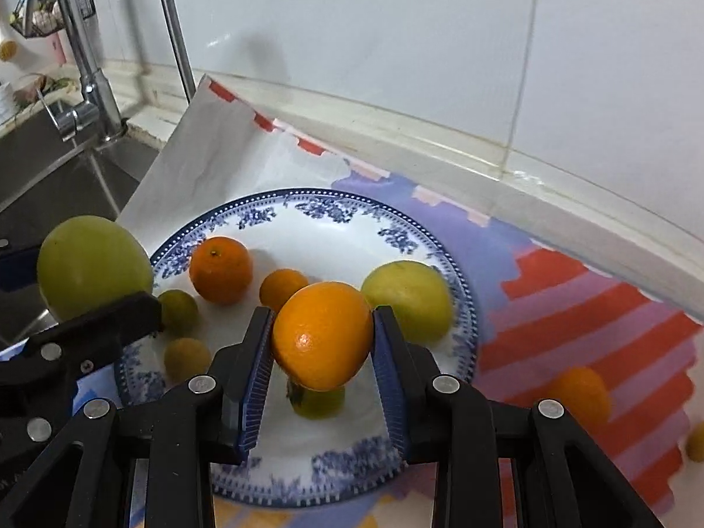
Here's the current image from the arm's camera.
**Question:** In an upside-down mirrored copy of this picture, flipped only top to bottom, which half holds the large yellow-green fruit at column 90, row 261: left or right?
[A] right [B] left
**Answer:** B

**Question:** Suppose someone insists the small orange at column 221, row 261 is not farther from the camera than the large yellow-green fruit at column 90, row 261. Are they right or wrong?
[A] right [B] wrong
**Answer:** B

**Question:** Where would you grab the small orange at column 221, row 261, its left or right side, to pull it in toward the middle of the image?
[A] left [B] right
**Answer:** B

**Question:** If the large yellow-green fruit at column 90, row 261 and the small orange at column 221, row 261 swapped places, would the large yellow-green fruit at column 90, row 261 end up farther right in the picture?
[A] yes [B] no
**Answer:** A

